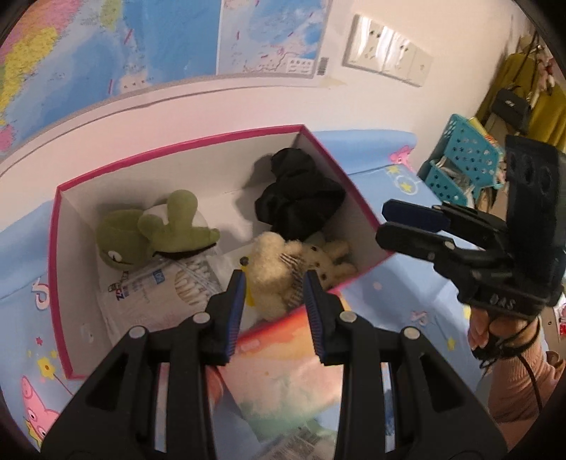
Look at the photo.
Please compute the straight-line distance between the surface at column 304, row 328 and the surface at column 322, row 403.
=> About 6.7 cm, straight-line.
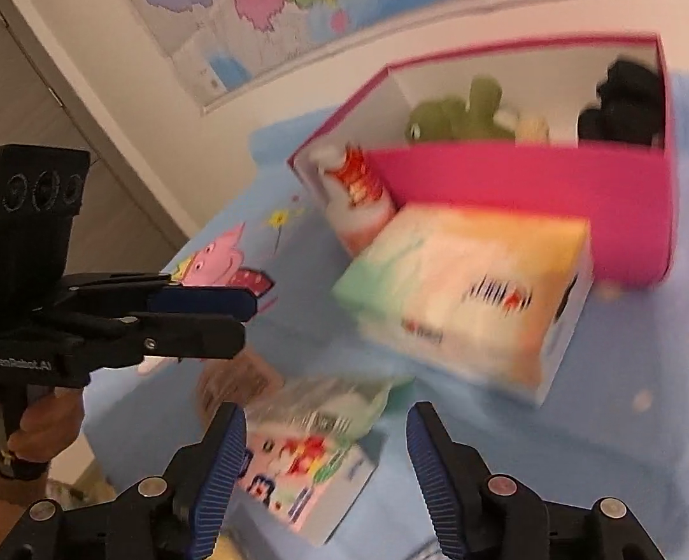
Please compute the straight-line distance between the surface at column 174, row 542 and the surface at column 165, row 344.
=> About 10.1 cm, straight-line.
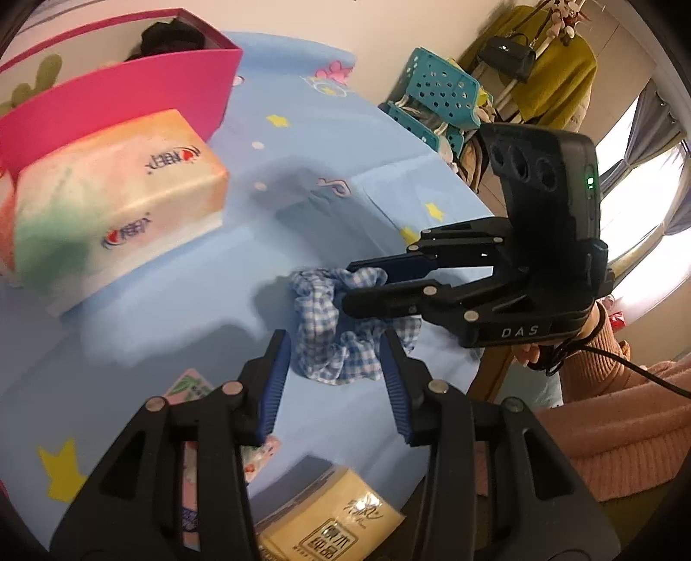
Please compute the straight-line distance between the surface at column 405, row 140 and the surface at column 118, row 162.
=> About 38.0 cm, straight-line.
